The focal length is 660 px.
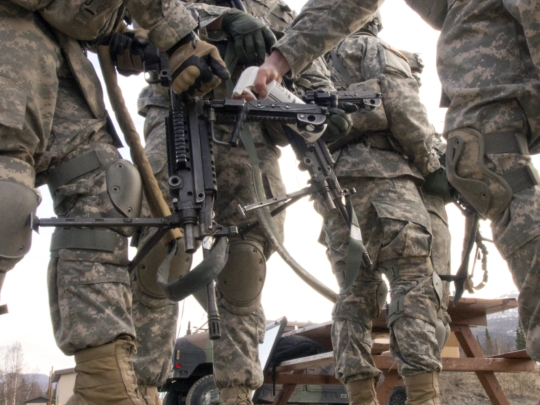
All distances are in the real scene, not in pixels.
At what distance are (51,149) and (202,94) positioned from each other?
55 cm

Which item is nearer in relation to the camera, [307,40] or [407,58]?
[307,40]

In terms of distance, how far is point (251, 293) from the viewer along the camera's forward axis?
307 cm

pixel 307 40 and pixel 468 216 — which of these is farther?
pixel 468 216

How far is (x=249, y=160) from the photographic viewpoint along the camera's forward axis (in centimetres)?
310

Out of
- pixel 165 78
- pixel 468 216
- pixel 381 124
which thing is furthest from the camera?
pixel 468 216

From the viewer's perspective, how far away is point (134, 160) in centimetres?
254

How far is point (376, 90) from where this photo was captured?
3869mm

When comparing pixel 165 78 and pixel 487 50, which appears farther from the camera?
pixel 165 78

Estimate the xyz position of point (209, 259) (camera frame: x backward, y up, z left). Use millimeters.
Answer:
(-2378, -204, 215)

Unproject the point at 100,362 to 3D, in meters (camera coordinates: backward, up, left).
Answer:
(-2.08, -0.49, 0.52)

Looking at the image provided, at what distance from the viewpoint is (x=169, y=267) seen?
272 centimetres

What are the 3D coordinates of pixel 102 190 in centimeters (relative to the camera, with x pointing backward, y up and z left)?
(-221, 4, 55)

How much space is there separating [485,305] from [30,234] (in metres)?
5.64

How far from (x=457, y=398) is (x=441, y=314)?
13.1m

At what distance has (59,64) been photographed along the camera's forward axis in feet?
7.48

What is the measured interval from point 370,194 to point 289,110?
3.21 feet

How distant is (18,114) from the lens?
6.72ft

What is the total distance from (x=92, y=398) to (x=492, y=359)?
16.8 ft

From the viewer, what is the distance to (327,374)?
26.4 ft

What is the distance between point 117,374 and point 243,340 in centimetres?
102

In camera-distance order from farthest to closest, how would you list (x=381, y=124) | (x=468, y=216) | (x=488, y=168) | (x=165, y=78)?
(x=468, y=216), (x=381, y=124), (x=165, y=78), (x=488, y=168)

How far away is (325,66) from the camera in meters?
4.10
